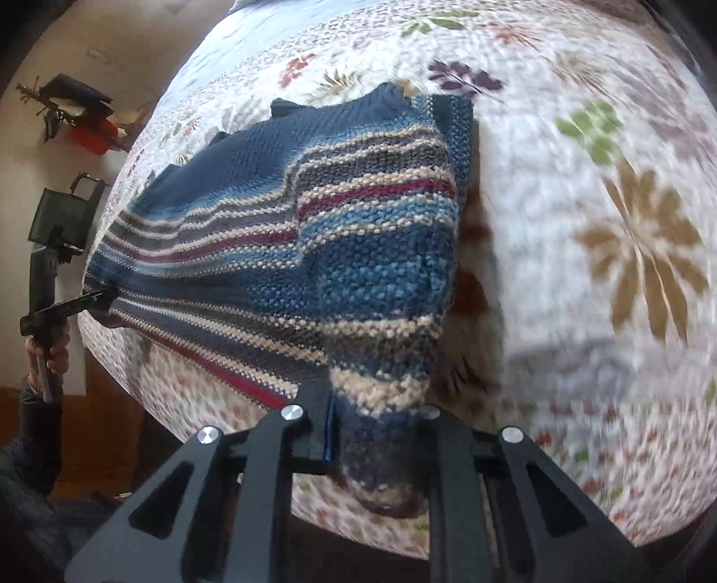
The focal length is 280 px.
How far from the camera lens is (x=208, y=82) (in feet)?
1.687

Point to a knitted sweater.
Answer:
[269,233]

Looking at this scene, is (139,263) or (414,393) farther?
(139,263)

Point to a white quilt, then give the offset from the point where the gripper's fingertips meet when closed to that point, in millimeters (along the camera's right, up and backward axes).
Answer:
(583, 269), offset (139, 52, -2)

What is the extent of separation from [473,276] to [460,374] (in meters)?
0.062

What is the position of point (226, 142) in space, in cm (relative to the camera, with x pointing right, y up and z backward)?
(-14.1, 16.0, -23.1)

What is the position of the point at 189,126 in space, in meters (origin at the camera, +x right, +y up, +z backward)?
(-0.381, 0.373, -0.434)

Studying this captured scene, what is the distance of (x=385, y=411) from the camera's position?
0.078m

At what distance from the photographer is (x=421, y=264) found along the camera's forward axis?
0.294ft

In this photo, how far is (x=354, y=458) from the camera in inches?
3.12

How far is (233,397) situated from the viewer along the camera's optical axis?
0.233m

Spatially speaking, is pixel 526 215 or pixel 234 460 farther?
pixel 526 215

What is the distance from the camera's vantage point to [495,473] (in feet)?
0.199

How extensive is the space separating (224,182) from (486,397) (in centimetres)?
27.9

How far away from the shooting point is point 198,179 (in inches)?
9.67

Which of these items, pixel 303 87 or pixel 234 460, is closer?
pixel 234 460

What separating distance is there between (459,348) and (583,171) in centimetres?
16.1

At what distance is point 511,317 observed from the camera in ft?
0.495
